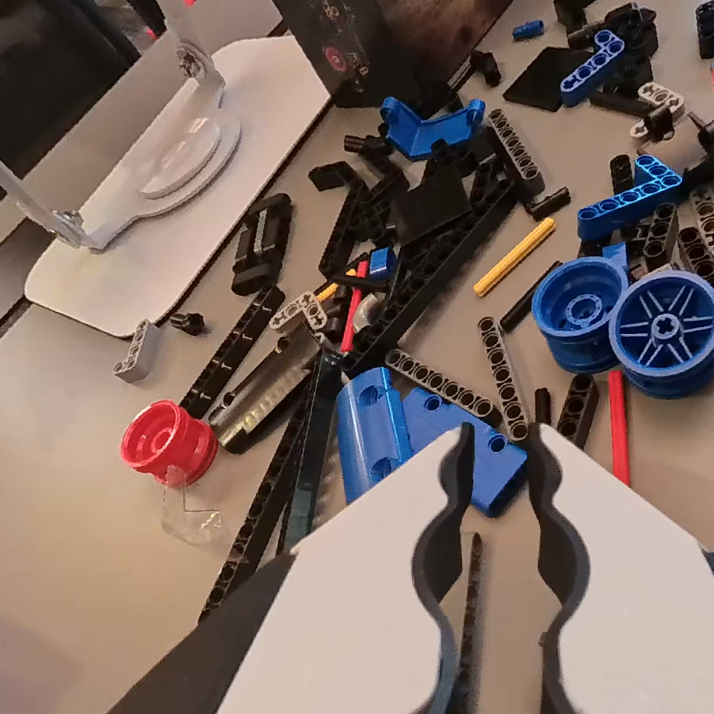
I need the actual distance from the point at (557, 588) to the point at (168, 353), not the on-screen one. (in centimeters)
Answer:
27.2
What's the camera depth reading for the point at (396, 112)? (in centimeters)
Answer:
31.8
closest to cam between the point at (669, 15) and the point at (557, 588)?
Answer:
point at (557, 588)
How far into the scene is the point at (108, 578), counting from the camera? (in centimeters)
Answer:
26.4
